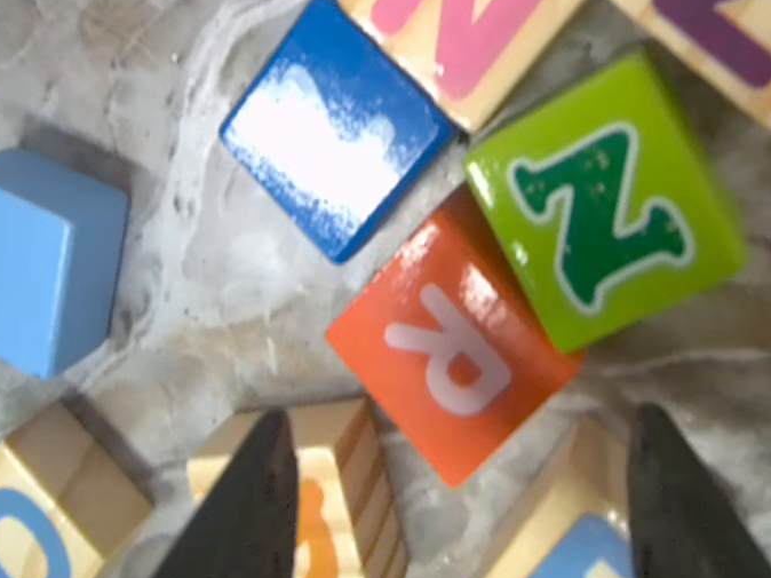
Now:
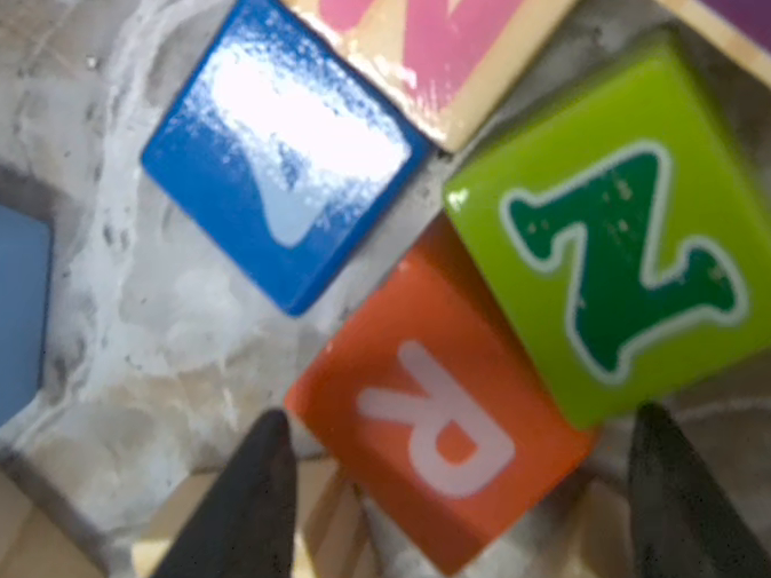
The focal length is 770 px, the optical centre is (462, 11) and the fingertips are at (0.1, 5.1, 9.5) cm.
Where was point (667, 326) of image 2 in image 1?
[633, 268]
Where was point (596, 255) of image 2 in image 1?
[580, 211]
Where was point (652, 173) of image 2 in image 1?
[624, 147]
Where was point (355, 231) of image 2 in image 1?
[391, 194]
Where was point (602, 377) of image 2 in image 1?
[582, 309]
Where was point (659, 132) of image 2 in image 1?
[630, 115]
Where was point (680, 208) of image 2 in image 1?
[644, 175]
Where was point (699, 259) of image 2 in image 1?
[658, 215]
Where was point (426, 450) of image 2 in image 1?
[439, 377]
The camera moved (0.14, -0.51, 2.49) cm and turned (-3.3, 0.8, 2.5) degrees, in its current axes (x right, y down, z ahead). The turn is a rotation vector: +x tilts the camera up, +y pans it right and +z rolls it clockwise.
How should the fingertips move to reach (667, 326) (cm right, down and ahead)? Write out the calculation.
In image 1: (633, 268)
Lens distortion: small
Corrected for the turn = (633, 268) rotated by (3.3, -0.8, -2.5) degrees = (629, 212)
Shift in y = 212 - 326 = -114 px
Pixels from centre = 212 - 11 = 201 px
Depth = (focal length · move down - pixels from centre · move ahead) / shift = (770 · (-0.51) - 201 · 2.49) / (-114) = (-392.7 - 500.49) / (-114) = -893.19 / (-114) = 7.8 cm
Right of the camera ≈ 2.1 cm
Down from the camera ≈ 3.0 cm
From the fingertips = (right, down, depth) - fingertips = (2.1, 3.0, 7.8) - (0.1, 5.1, 9.5) = (2.0, -2.1, -1.7) cm
Between the fingers? no
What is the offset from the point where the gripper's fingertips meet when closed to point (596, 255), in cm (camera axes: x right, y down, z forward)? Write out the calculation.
In image 1: (580, 211)
Lens distortion: small
Corrected for the turn = (580, 211) rotated by (3.3, -0.8, -2.5) degrees = (575, 159)
Shift in y = 159 - 255 = -96 px
Pixels from centre = 159 - 11 = 148 px
Depth = (focal length · move down - pixels from centre · move ahead) / shift = (770 · (-0.51) - 148 · 2.49) / (-96) = (-392.7 - 368.52) / (-96) = -761.22 / (-96) = 7.9 cm
Right of the camera ≈ 1.4 cm
Down from the camera ≈ 2.3 cm
From the fingertips = (right, down, depth) - fingertips = (1.4, 2.3, 7.9) - (0.1, 5.1, 9.5) = (1.3, -2.8, -1.6) cm
Between the fingers? no
